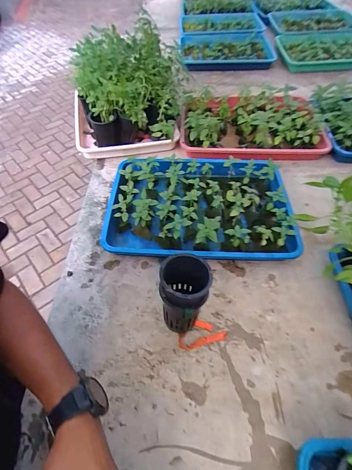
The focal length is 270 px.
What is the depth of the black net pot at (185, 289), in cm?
45.4
